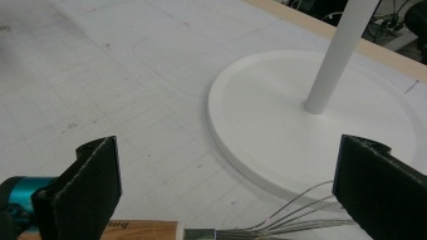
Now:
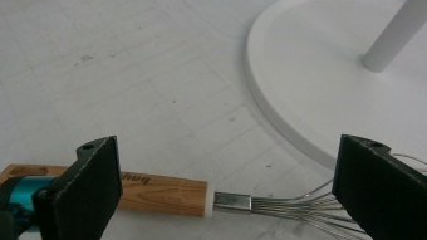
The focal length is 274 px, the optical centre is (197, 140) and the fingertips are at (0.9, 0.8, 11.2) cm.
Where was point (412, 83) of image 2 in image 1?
[347, 120]
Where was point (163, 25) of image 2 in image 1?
[137, 92]
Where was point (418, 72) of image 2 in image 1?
[352, 110]
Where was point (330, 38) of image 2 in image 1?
[277, 90]
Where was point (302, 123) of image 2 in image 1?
[258, 164]
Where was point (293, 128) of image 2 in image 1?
[251, 169]
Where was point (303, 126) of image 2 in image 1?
[259, 166]
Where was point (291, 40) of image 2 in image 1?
[245, 95]
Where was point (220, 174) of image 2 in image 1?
[191, 214]
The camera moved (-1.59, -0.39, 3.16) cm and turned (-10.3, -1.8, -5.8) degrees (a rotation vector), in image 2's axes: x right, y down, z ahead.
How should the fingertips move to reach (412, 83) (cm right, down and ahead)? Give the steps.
Match in image 1: (347, 120)
Lens distortion: small
With the camera's turn undone = (347, 120) rotated by (10.3, 1.8, 5.8) degrees = (366, 85)
Disparity in x = 366 - 412 = -46 px
Pixels from centre = 366 - 197 = 169 px
Depth = (focal length × move right - pixels from centre × move ahead) / disparity = (274 × (-1.59) - 169 × 3.16) / (-46) = (-435.66 - 534.04) / (-46) = -969.7 / (-46) = 21.1 cm
Right of the camera ≈ 16.8 cm
Down from the camera ≈ -4.4 cm
Offset = (right, down, depth) - fingertips = (16.8, -4.4, 21.1) - (0.9, 0.8, 11.2) = (15.9, -5.2, 9.9) cm
Between the fingers? no
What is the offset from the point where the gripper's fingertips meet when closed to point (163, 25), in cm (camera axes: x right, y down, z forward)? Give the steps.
Match in image 1: (137, 92)
Lens distortion: small, but the shift is too small to rely on once the turn is undone
Depth ≈ 24.3 cm
Right of the camera = (x - centre x) × depth / focal length = (163 - 197) × 24.3 / 274 = -3.0 cm
Down from the camera = (y - centre y) × depth / focal length = (25 - 140) × 24.3 / 274 = -10.2 cm
Offset = (right, down, depth) - fingertips = (-3.0, -10.2, 24.3) - (0.9, 0.8, 11.2) = (-3.9, -11.0, 13.1) cm
Between the fingers? no
